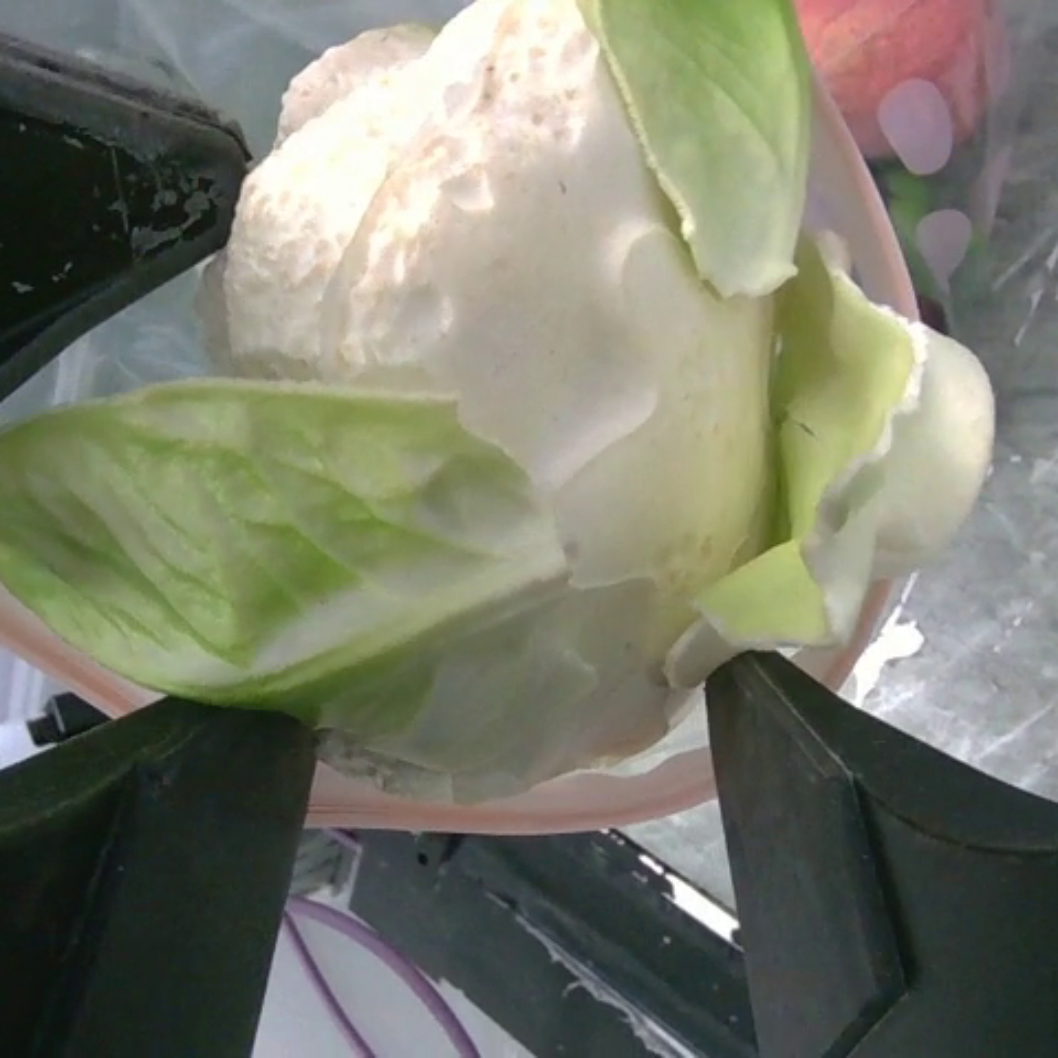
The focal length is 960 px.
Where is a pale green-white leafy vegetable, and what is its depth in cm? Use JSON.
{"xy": [554, 463], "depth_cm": 10.4}
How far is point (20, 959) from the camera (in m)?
0.064
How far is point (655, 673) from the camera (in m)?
0.125
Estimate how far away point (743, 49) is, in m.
0.112
